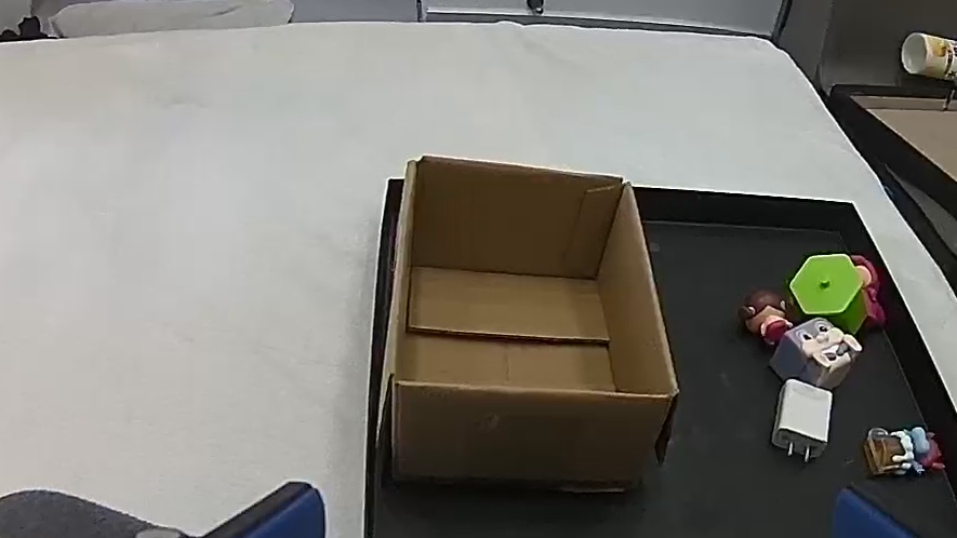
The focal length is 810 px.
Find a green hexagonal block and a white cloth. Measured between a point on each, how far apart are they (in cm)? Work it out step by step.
Green hexagonal block: at (828, 285), depth ≈ 59.1 cm
White cloth: at (95, 271), depth ≈ 55.4 cm
Gap in the image plane ≈ 56.7 cm
Depth gap = 59.1 − 55.4 = 3.7 cm
Total distance = √(gap in the image plane² + depth gap²) = √(56.7² + 3.7²) = 56.8 cm
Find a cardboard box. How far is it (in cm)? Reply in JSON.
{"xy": [528, 349], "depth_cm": 55.1}
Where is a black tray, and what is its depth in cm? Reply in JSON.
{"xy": [732, 514], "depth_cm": 49.4}
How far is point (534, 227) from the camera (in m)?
0.573
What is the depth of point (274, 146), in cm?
70.4
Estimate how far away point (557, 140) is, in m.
0.771
